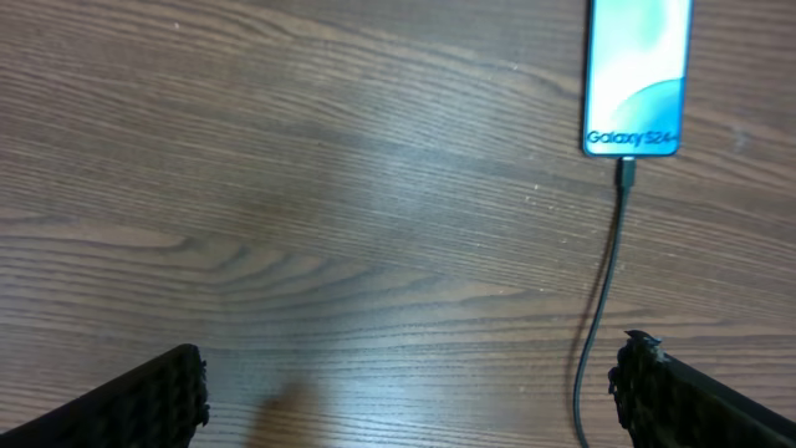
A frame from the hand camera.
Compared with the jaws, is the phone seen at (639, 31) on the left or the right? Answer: Right, as far as I can tell.
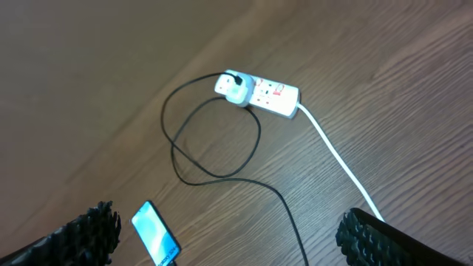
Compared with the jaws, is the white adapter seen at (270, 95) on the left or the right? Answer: Right, as far as I can tell.
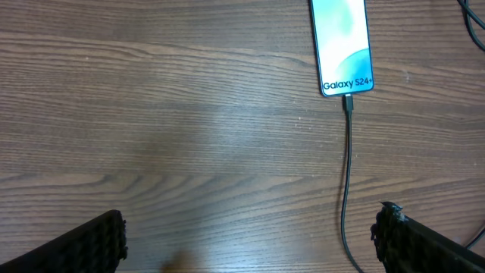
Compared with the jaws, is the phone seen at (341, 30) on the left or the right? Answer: Right, as far as I can tell.
